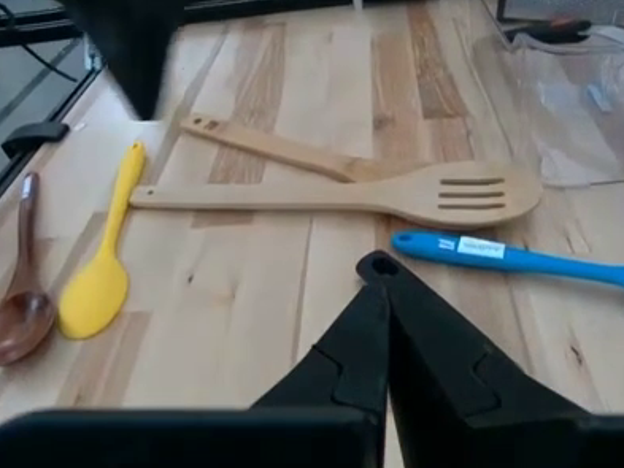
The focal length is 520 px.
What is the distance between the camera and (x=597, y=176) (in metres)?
0.349

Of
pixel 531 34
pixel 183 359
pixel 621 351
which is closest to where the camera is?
pixel 621 351

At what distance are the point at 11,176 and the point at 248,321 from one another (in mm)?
304

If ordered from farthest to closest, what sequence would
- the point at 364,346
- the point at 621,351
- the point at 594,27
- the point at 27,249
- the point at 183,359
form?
the point at 594,27 → the point at 27,249 → the point at 183,359 → the point at 621,351 → the point at 364,346

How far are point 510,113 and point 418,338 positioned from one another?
394 millimetres

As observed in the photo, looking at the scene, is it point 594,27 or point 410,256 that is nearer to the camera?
point 410,256

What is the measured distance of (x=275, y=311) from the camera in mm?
312

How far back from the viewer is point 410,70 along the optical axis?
1.646ft

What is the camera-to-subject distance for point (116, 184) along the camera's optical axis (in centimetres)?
42.5

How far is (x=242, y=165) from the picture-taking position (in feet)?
1.407

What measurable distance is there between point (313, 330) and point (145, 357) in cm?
9.9

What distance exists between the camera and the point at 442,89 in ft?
1.524

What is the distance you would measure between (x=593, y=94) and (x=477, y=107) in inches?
3.75

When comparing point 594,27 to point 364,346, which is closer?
point 364,346

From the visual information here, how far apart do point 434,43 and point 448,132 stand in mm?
172

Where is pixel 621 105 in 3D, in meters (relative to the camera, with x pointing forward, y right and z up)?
(0.400, 0.251, 0.104)

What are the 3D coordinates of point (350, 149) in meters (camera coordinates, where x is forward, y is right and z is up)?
(0.419, 0.032, 0.069)

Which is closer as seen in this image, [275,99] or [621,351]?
[621,351]

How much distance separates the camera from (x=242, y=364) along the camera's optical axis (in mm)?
290

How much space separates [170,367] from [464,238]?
187mm

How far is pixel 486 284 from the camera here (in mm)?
300

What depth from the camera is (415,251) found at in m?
0.317

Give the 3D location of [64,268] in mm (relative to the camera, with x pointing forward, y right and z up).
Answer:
(373, -174, -24)
